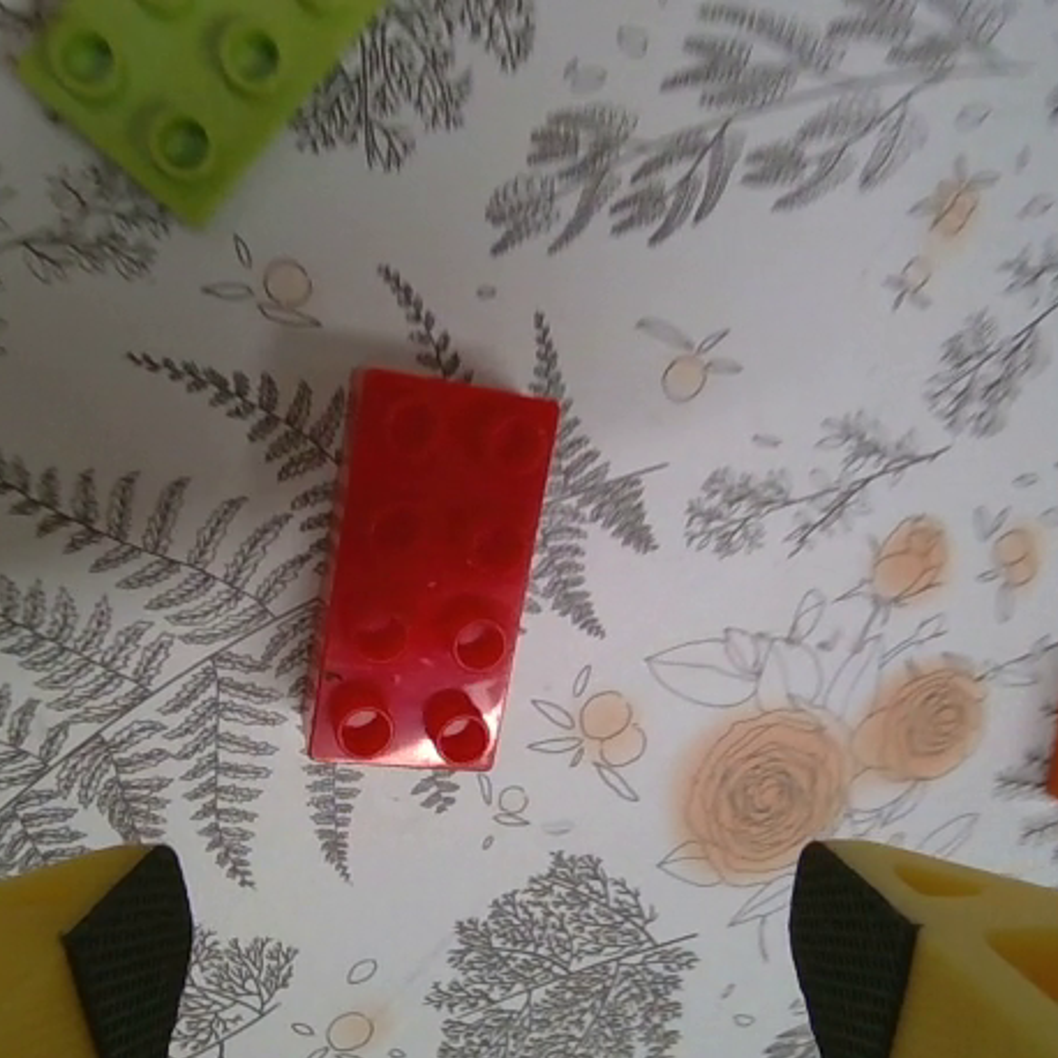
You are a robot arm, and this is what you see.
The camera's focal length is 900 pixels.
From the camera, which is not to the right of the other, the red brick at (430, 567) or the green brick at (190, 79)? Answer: The green brick
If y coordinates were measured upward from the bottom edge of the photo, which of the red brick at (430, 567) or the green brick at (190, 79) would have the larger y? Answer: The green brick
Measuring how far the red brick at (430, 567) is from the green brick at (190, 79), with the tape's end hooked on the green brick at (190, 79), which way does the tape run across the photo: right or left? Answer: Right
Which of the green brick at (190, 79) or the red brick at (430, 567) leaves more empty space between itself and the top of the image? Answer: The red brick
